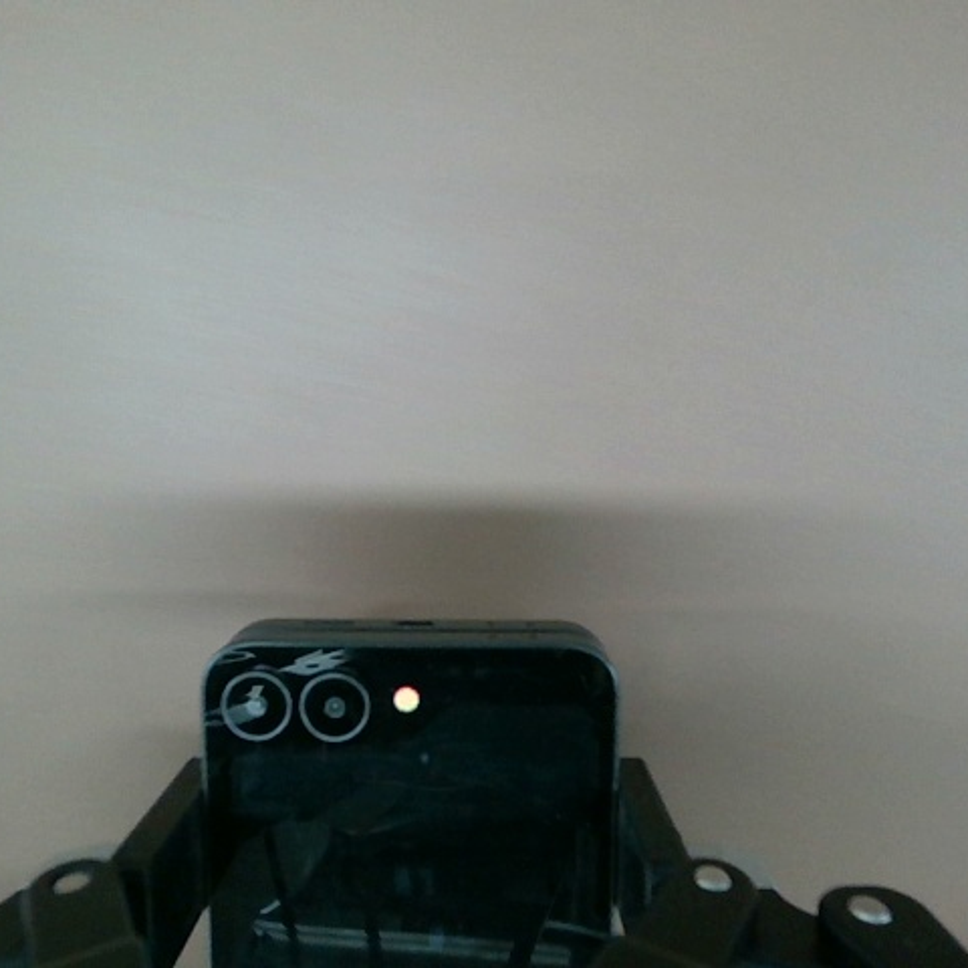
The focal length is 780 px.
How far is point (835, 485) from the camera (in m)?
0.211
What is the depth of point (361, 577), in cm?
20.4
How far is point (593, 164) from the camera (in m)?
0.197
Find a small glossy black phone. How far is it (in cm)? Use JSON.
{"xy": [410, 775], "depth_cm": 13.4}
